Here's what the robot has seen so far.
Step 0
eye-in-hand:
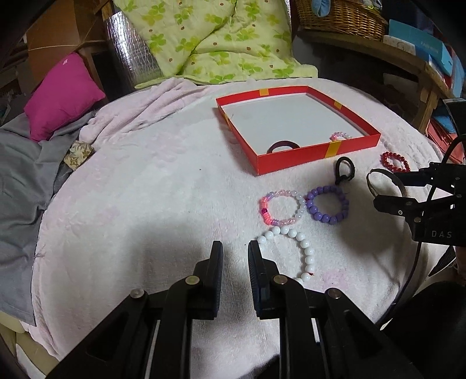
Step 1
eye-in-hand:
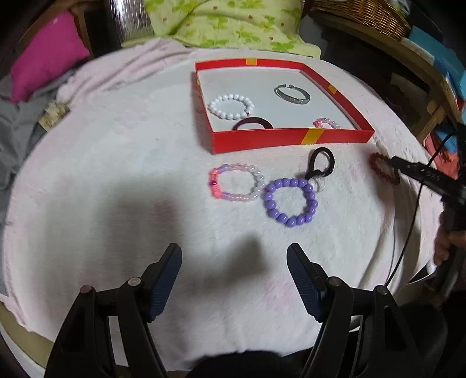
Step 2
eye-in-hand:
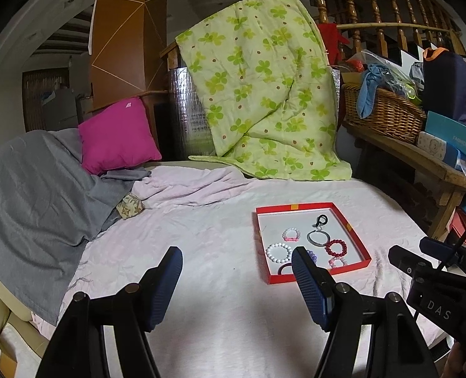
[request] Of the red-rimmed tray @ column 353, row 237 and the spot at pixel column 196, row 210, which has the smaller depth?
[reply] The red-rimmed tray @ column 353, row 237
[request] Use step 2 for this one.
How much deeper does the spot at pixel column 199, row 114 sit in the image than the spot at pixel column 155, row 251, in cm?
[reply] Approx. 61.0 cm
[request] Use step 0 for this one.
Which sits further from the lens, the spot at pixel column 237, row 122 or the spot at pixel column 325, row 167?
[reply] The spot at pixel column 237, row 122
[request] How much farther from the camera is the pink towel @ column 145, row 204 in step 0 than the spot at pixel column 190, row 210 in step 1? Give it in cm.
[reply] 6.7 cm
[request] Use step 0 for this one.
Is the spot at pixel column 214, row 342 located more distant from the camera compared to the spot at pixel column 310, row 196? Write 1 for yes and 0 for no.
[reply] 0
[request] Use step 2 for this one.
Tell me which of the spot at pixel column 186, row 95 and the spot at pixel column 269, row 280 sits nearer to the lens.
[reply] The spot at pixel column 269, row 280
